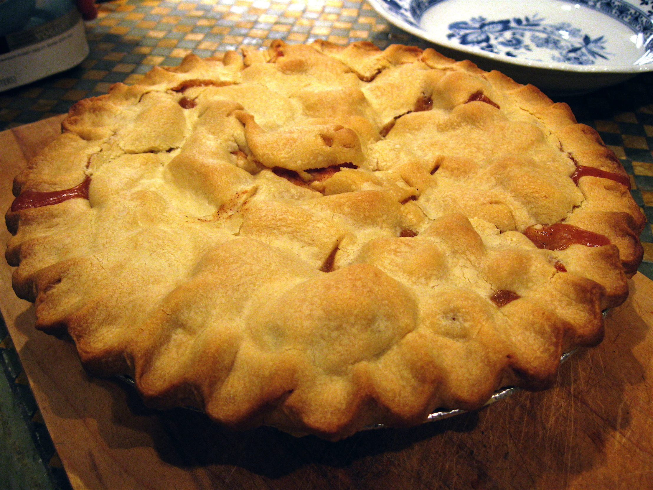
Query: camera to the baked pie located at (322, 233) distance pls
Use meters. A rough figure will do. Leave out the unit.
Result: 0.24
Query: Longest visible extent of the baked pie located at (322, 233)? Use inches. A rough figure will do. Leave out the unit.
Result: 10
